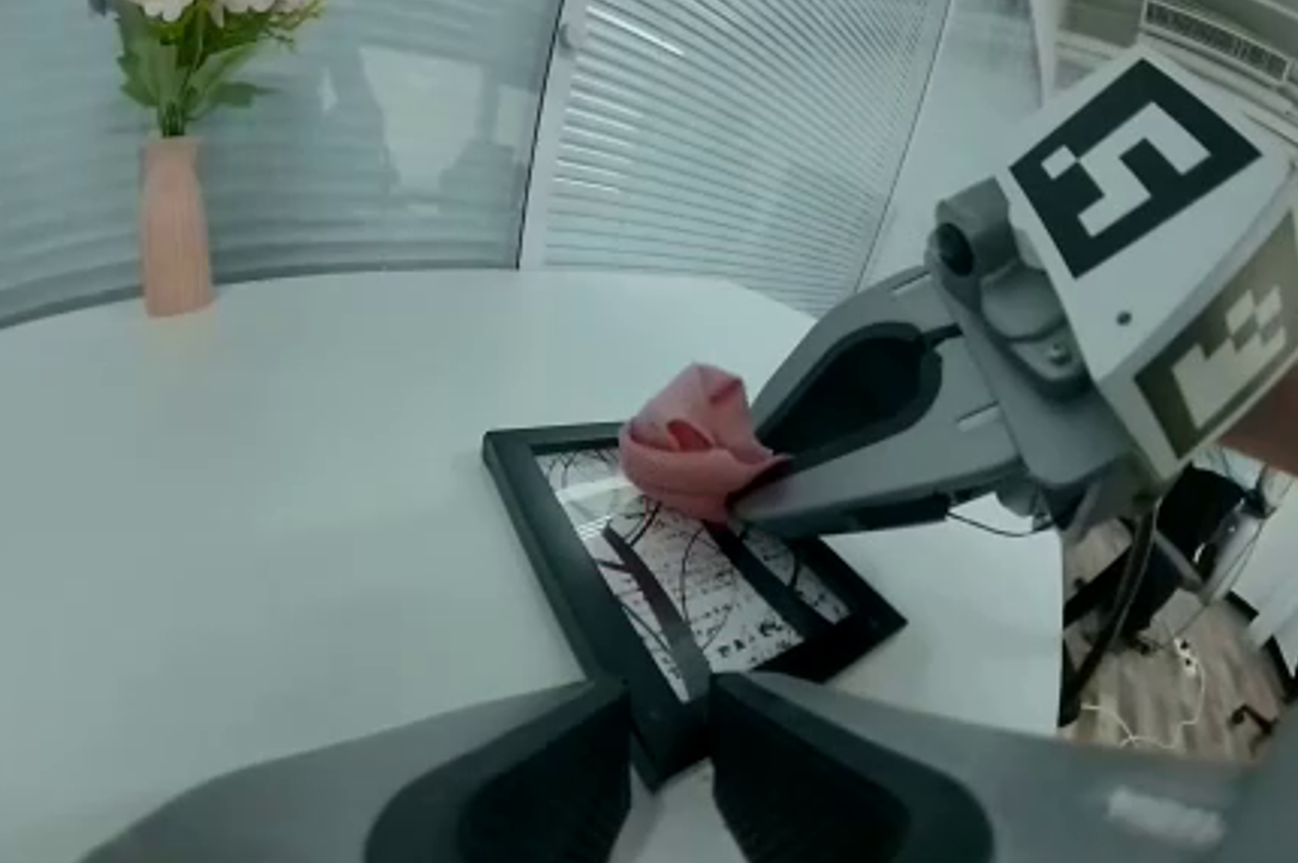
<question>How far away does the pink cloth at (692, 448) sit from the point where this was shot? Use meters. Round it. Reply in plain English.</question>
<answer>The pink cloth at (692, 448) lies at roughly 0.16 meters from the camera.</answer>
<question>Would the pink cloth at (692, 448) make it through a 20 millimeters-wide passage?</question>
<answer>nope</answer>
